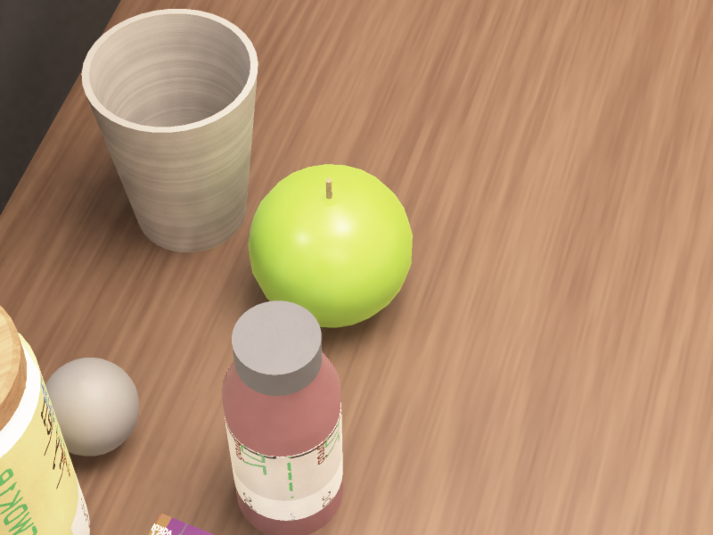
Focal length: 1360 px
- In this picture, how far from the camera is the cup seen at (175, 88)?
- 604 mm
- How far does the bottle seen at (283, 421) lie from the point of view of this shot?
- 464 mm
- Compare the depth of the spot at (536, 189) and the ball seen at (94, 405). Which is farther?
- the spot at (536, 189)
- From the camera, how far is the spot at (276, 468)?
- 483 mm
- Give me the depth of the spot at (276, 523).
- 518 mm
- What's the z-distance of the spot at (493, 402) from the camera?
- 564 mm
